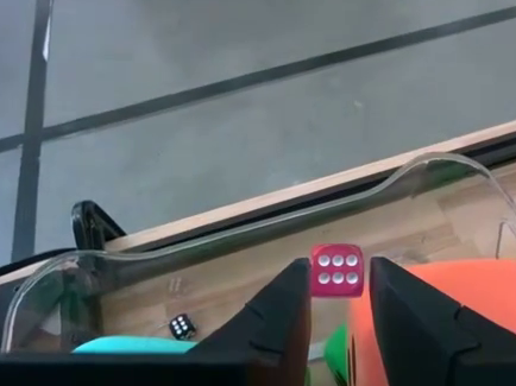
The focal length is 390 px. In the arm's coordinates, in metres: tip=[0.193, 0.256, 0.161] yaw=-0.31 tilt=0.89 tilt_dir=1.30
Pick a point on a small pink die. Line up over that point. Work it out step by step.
Small pink die: pixel (337, 270)
Going straight down, the gripper lands at: (343, 270)
Gap right in the picture ≈ -0.002 m
Gap up in the picture ≈ -0.002 m
Picture right, in the arm's axes = (cos(yaw), sin(yaw)) = (cos(-0.31), sin(-0.31)) = (0.952, -0.305)
Picture up, in the arm's axes = (-sin(yaw), cos(yaw)) = (0.305, 0.952)
Move = gap right * picture right + gap up * picture up = -0.002 * (0.952, -0.305) + (-0.002) * (0.305, 0.952) = (-0.003, -0.001) m
Goal = tip + move = (0.193, 0.256) + (-0.003, -0.001) = (0.190, 0.255) m
Distance to move = sqrt((-0.003)^2 + (-0.001)^2) = 0.003 m
Lined up to begin with (within 0.02 m)? 0.003 < 0.02, so yes
